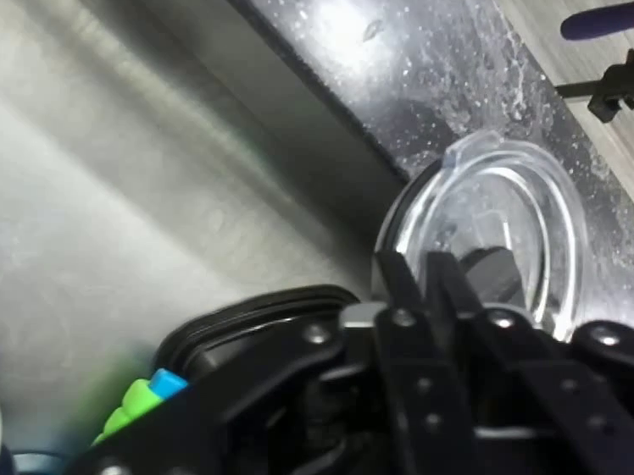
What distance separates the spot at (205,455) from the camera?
90mm
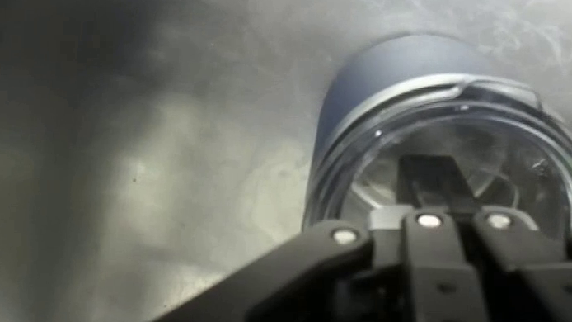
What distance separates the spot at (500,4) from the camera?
247mm
